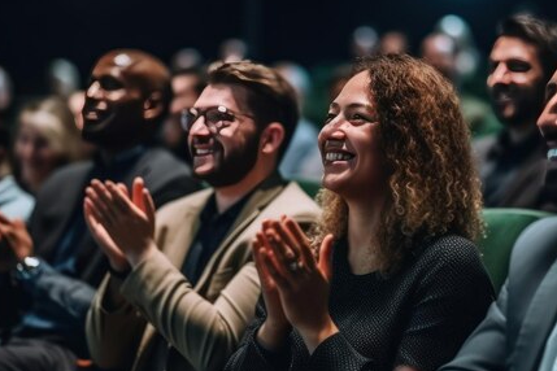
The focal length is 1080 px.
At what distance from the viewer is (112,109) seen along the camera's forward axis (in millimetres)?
2938

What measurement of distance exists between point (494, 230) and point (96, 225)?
848 millimetres

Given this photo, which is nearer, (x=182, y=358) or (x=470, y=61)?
(x=182, y=358)

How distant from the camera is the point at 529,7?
8.14m

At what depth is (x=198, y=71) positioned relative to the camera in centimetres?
438

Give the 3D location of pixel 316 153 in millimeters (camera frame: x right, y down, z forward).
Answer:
(174, -147, 4992)

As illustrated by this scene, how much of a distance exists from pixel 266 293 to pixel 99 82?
1.26m

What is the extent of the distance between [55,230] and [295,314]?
1486 mm

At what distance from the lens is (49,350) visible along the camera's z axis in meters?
2.78

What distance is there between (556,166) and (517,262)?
190 millimetres

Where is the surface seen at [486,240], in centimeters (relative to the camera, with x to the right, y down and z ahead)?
(43, 12, 224)

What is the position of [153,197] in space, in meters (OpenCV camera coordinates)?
(-0.33, 0.03, 2.90)

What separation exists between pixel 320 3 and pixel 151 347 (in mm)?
6566

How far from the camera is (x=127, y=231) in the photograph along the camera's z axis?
7.41ft

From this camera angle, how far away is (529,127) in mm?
3133

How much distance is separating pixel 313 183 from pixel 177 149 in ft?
4.38

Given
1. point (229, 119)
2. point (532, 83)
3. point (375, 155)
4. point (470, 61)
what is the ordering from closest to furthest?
point (375, 155), point (229, 119), point (532, 83), point (470, 61)

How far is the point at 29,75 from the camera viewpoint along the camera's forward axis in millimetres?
8126

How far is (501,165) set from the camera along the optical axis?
3328mm

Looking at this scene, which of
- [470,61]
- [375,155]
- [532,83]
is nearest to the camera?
[375,155]

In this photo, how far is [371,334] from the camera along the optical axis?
1.84 meters

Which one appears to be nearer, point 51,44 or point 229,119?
point 229,119

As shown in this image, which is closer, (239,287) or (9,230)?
(239,287)
